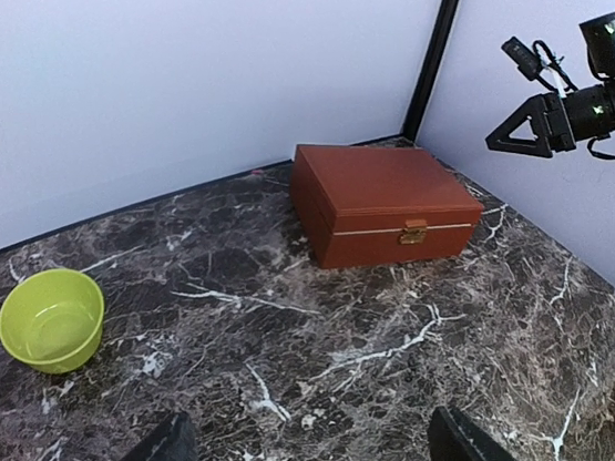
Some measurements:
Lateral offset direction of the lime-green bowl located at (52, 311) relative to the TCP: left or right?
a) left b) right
a) left

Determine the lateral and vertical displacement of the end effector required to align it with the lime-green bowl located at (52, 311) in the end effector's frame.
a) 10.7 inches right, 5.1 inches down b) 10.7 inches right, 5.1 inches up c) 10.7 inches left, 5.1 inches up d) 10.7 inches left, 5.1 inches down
d) 10.7 inches left, 5.1 inches down

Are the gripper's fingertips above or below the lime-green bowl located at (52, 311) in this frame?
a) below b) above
a) below

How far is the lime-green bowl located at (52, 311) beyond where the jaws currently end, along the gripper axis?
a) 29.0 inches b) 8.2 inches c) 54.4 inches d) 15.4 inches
b) 8.2 inches

